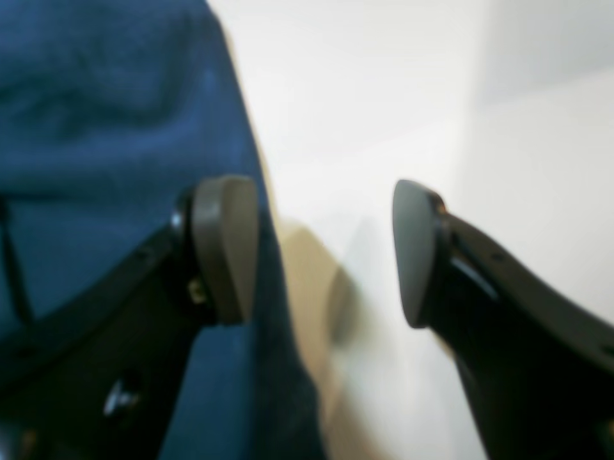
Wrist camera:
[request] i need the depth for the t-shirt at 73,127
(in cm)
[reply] The camera is 13.9 cm from the t-shirt at 73,127.
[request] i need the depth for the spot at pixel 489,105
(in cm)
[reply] The camera is 13.6 cm from the spot at pixel 489,105.
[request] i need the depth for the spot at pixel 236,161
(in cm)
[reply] The camera is 13.7 cm from the spot at pixel 236,161.
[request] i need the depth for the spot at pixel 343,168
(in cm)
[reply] The camera is 13.5 cm from the spot at pixel 343,168.
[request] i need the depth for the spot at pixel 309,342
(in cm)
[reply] The camera is 12.9 cm from the spot at pixel 309,342.
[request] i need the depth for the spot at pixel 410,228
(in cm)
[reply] The camera is 9.7 cm from the spot at pixel 410,228.
